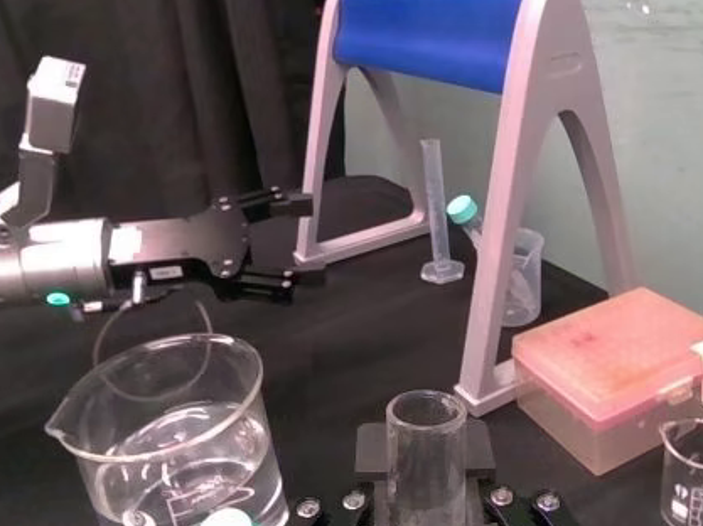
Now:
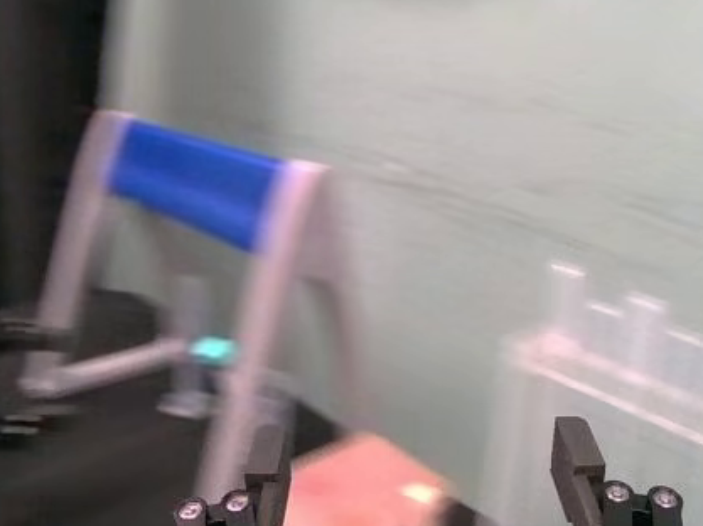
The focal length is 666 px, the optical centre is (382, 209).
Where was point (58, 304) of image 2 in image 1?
[307, 179]
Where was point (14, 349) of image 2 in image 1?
[276, 215]
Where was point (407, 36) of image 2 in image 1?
out of view
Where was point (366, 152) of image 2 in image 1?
out of view
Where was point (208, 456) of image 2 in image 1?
[464, 317]
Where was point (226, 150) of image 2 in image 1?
out of view
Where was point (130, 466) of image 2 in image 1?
[390, 326]
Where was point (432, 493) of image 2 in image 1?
out of view
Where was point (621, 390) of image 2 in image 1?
out of view
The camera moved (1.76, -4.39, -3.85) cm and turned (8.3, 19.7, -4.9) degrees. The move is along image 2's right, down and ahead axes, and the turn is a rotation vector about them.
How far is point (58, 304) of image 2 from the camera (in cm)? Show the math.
Match in image 1: (307, 179)
Lens distortion: small
Without the rotation = (307, 179) rotated by (-8.3, -19.7, 4.9) degrees = (53, 261)
Disparity in y = 261 - 304 = -43 px
Pixels from centre = 261 - 209 = 52 px
Depth = (focal length × move down - pixels from centre × move ahead) / disparity = (666 × (-4.39) - 52 × (-3.85)) / (-43) = (-2923.74 - (-200.2)) / (-43) = -2723.54 / (-43) = 63.3 cm
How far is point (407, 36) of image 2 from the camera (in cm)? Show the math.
Match in image 1: out of view, so can't triangulate
Estimated depth ≈ 86.5 cm
